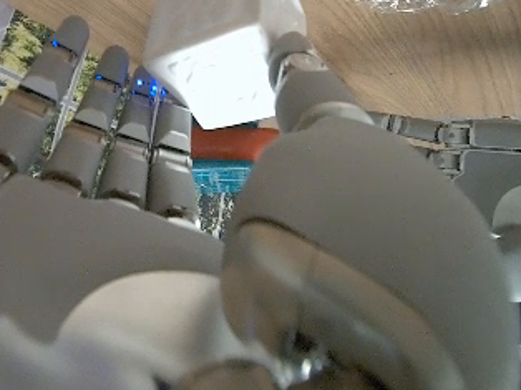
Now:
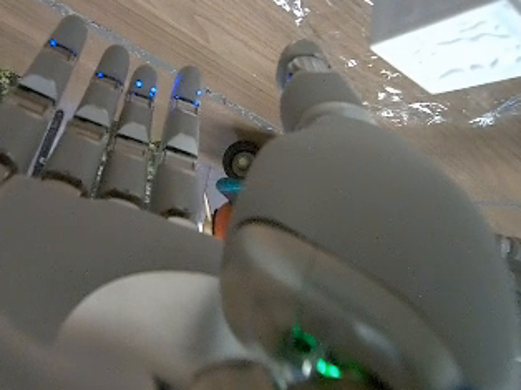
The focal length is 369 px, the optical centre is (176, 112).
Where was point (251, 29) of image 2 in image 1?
out of view
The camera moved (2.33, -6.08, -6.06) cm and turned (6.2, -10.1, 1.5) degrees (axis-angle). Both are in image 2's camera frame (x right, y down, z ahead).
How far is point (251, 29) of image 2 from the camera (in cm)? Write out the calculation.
In image 1: out of view, so can't triangulate
Depth ≈ 29.3 cm
